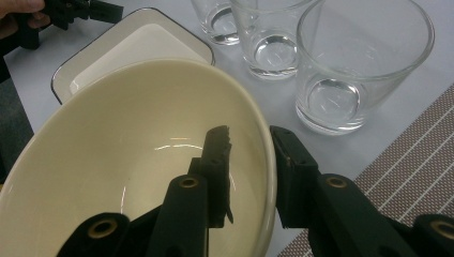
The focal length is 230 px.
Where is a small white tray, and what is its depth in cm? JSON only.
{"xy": [147, 36], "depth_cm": 28.6}
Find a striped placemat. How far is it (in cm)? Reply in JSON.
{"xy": [406, 181], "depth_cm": 17.2}
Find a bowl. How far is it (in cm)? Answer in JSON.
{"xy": [119, 141], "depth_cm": 14.0}
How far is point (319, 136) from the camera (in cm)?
20.0
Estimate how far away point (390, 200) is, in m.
0.17
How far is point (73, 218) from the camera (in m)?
0.11
